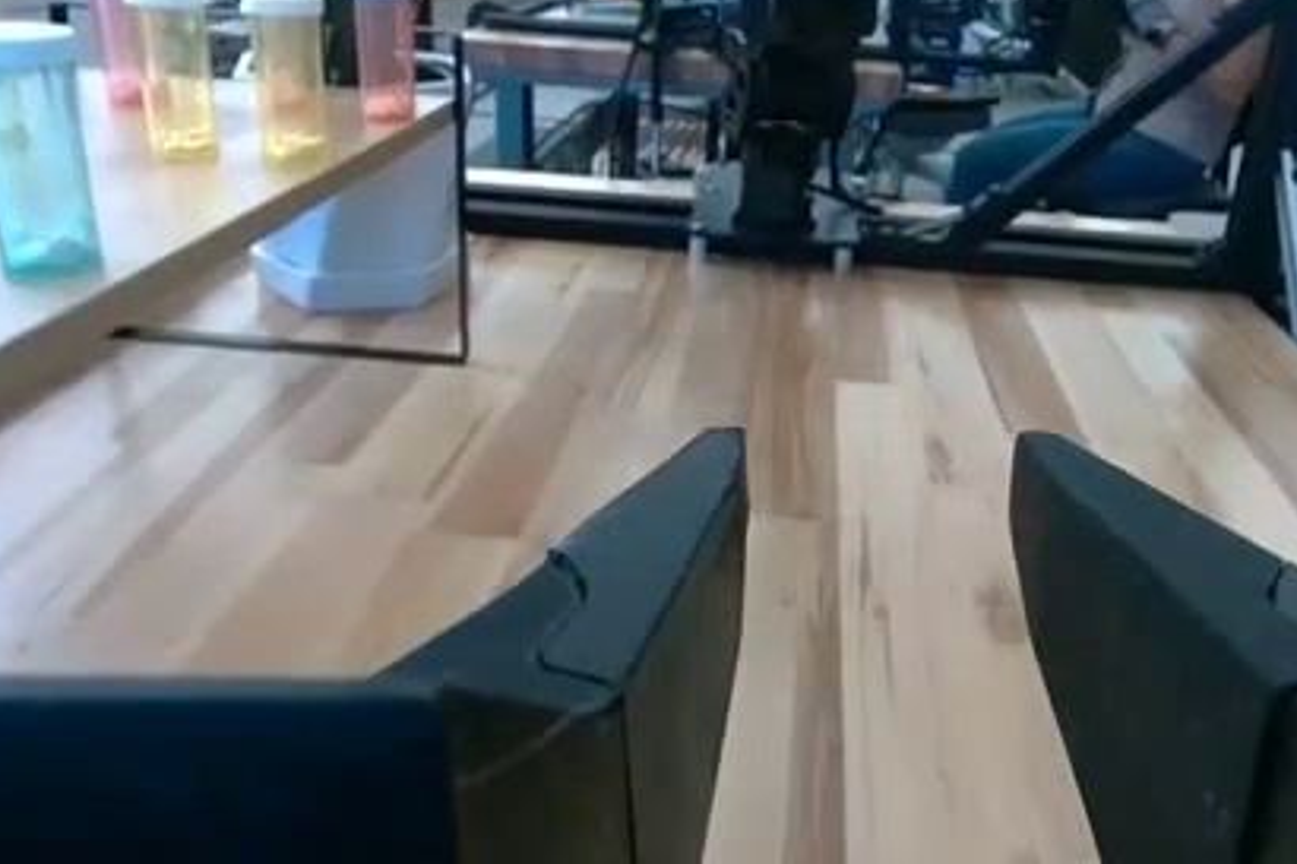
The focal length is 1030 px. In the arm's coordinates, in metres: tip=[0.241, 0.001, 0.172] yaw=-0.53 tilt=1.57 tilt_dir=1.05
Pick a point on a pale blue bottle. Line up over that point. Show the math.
Pale blue bottle: at (7, 55)
Where the gripper would land: below the image
Offset right in the image ≈ -0.205 m
Offset up in the image ≈ 0.151 m
Image right, in the arm's axes = (cos(yaw), sin(yaw)) = (cos(-0.53), sin(-0.53)) = (0.863, -0.506)
Image up, in the arm's axes = (-sin(yaw), cos(yaw)) = (0.506, 0.863)
Move = offset right * image right + offset up * image up = -0.205 * (0.863, -0.506) + 0.151 * (0.506, 0.863) = (-0.101, 0.234) m
New position = tip + move = (0.241, 0.001) + (-0.101, 0.234) = (0.140, 0.235) m
Length of the move = sqrt((-0.101)^2 + 0.234^2) = 0.255 m
Lined up before moving (within 0.02 m)? 0.255 >= 0.02, so no
